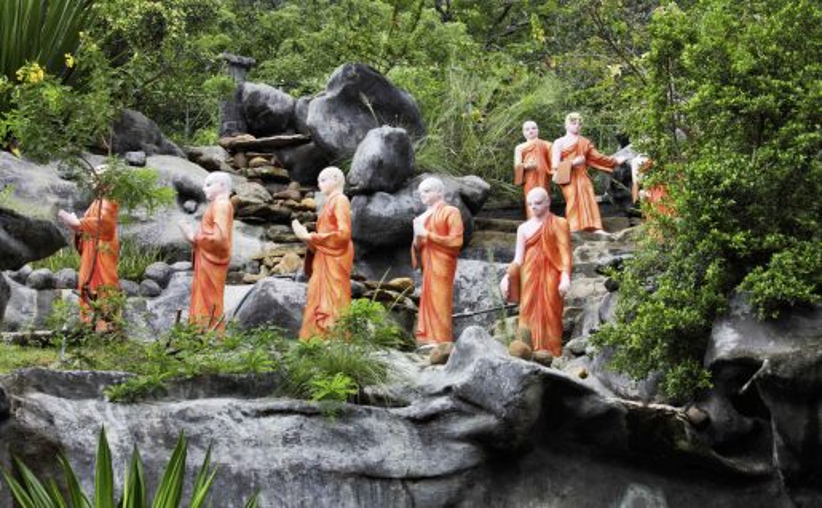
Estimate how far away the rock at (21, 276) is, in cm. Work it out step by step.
Edges: (6, 272), (31, 272)
Actual size ≈ 27.3 cm
Apparent size = 31 − 6 = 25 px
Focal length ≈ 1600 px
Depth = focal length × actual size ÷ apparent size = 1600 × 27.3 ÷ 25 = 1747.2 cm
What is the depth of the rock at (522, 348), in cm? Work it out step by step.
Edges: (508, 346), (532, 354)
Actual size ≈ 20.9 cm
Apparent size = √((532 − 508)² + (354 − 346)²) = 25 px
Depth = focal length × actual size ÷ apparent size = 1600 × 20.9 ÷ 25 = 1337.6 cm
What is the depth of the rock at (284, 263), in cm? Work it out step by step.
Edges: (272, 266), (301, 266)
Actual size ≈ 33.9 cm
Apparent size = 301 − 272 = 29 px
Depth = focal length × actual size ÷ apparent size = 1600 × 33.9 ÷ 29 = 1870.3 cm
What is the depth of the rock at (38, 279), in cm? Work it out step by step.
Edges: (25, 280), (54, 280)
Actual size ≈ 30.5 cm
Apparent size = 54 − 25 = 29 px
Depth = focal length × actual size ÷ apparent size = 1600 × 30.5 ÷ 29 = 1682.8 cm
